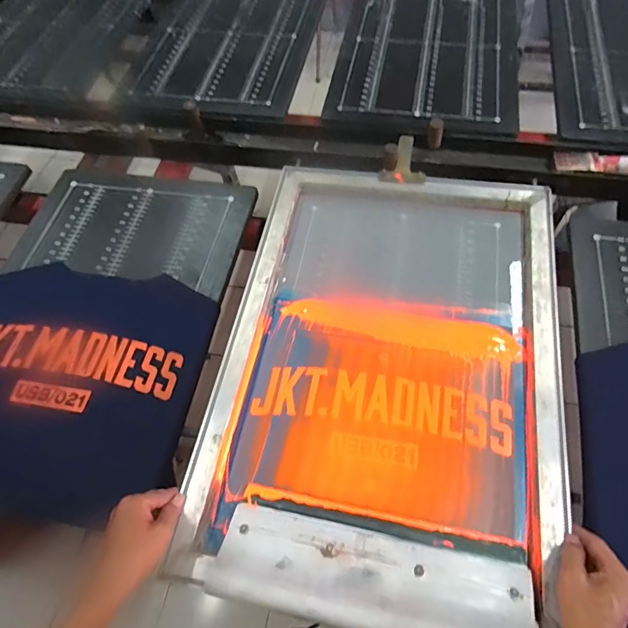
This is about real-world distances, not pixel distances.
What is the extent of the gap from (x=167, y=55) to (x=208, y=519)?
100.0 cm

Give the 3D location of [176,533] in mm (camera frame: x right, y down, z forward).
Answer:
(-163, 263, 508)

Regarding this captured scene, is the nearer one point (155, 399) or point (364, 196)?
point (155, 399)

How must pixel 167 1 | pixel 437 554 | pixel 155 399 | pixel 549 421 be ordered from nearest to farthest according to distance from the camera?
pixel 437 554 < pixel 549 421 < pixel 155 399 < pixel 167 1

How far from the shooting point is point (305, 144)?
84.4cm

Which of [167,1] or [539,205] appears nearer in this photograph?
[539,205]

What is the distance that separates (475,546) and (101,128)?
3.188 ft

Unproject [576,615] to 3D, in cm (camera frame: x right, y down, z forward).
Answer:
(25.4, 29.2, 38.6)

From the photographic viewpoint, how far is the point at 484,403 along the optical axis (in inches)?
22.26

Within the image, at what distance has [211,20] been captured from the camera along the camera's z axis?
42.53 inches

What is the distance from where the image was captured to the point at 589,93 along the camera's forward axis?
0.83 metres

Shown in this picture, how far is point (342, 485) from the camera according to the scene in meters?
0.53

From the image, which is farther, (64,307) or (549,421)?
(64,307)

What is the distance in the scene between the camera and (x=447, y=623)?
0.42m

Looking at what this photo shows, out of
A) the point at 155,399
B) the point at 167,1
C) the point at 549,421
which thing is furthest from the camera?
the point at 167,1

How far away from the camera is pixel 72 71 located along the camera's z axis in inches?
40.80

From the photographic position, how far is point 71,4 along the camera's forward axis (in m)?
1.16

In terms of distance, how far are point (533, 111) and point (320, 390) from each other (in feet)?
5.22

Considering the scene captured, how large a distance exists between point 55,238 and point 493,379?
762 mm

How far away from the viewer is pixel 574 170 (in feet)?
2.35

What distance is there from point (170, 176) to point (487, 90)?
664 mm

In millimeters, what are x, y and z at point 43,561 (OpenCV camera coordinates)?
(-881, 812, 1412)

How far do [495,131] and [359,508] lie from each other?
2.358ft
